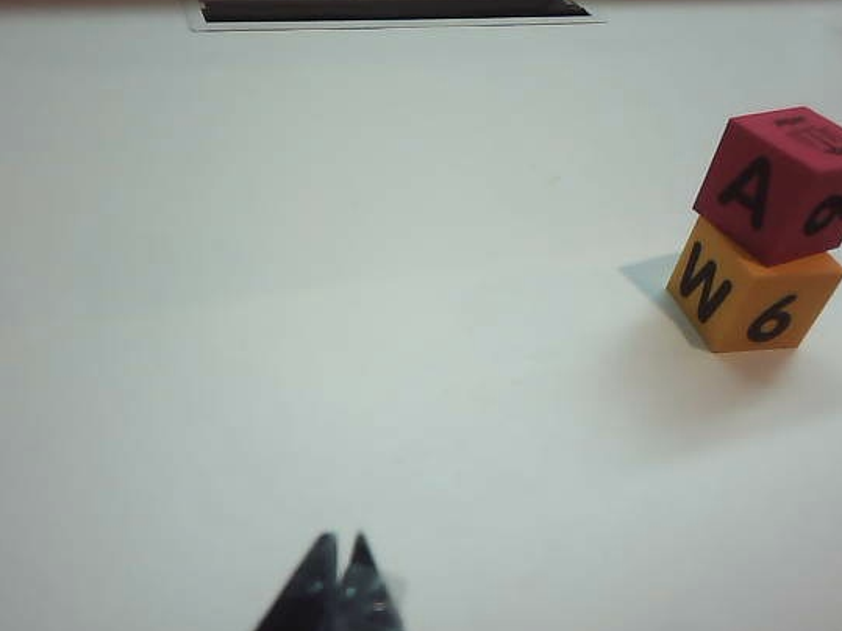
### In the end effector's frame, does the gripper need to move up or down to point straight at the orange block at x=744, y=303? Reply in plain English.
It's down.

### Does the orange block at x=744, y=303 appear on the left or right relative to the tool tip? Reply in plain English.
Right, as far as I can tell.

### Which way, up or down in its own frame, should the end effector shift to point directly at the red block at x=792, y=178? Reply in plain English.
Go down.

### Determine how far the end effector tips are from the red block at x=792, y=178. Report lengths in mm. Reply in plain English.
Roughly 280 millimeters.

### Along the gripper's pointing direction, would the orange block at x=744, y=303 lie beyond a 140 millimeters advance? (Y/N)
Y

